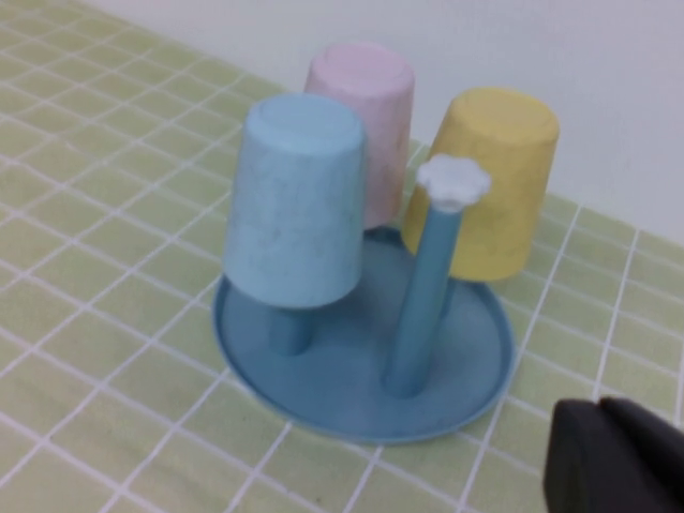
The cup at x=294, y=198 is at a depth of 30 cm.
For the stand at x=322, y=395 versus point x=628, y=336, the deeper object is point x=628, y=336.
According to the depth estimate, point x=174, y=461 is 33 cm from the camera.
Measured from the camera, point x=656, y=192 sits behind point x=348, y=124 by 22 cm.
